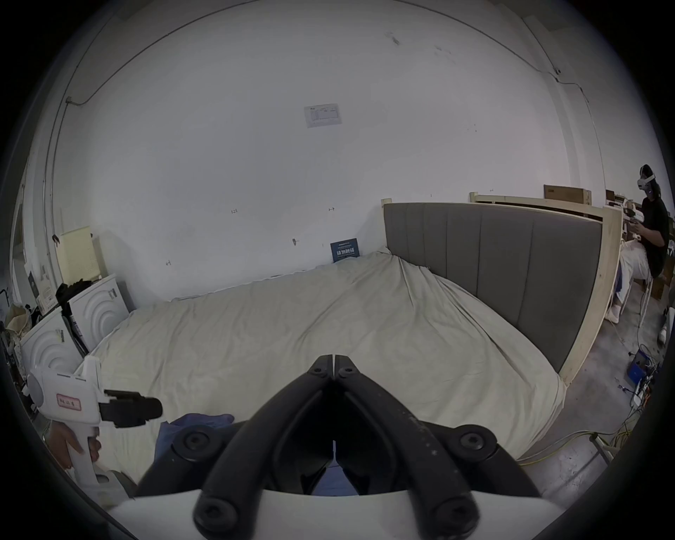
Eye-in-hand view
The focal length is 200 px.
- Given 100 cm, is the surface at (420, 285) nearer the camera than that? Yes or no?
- Yes.
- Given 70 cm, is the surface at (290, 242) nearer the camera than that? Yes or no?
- No.
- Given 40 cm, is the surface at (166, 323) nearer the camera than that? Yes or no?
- No.
